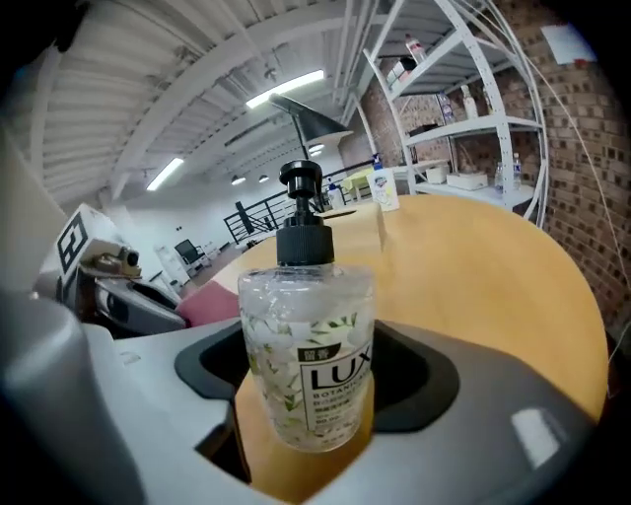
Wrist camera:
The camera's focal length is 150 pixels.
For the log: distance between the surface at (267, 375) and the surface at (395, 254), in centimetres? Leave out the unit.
27.3
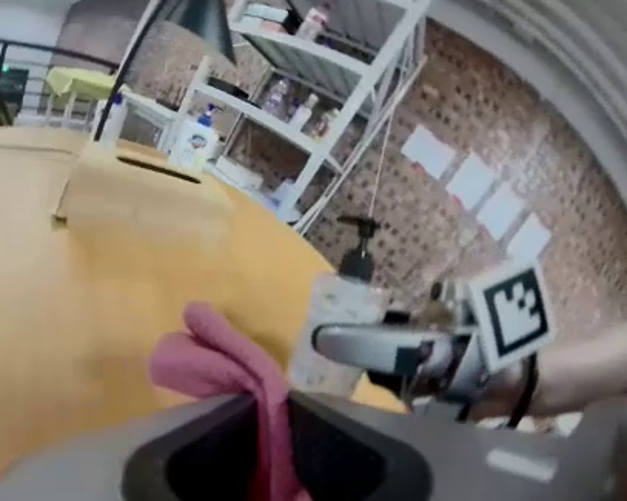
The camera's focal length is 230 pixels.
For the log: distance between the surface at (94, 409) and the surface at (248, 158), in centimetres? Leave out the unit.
183.4
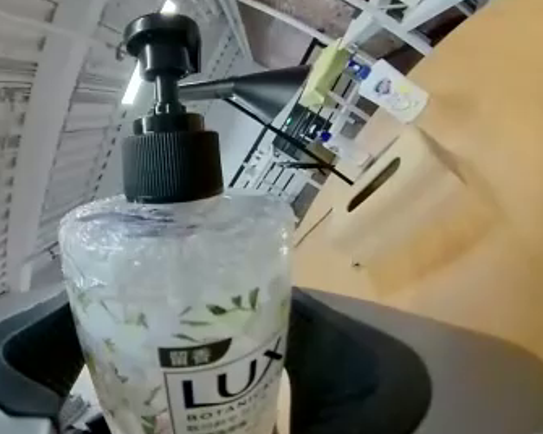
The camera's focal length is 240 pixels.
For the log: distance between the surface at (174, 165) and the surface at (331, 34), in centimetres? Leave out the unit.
344.5
